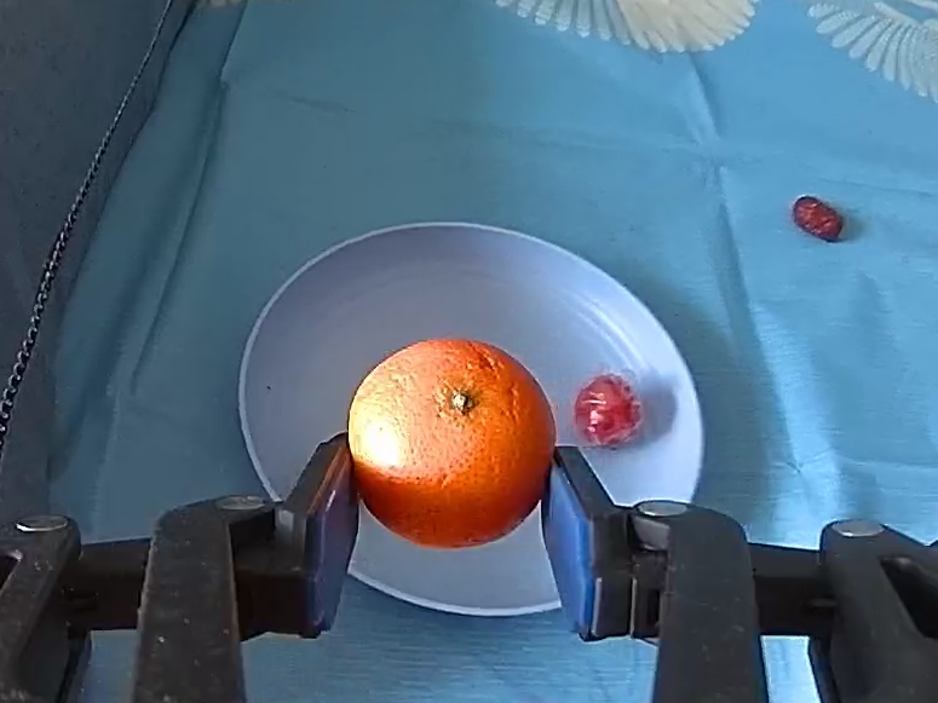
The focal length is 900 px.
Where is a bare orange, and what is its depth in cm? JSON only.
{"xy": [450, 431], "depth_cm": 13.8}
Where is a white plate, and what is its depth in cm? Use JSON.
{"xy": [375, 294], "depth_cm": 42.5}
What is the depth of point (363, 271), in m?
0.426
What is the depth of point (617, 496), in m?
0.375
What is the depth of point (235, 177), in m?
0.471
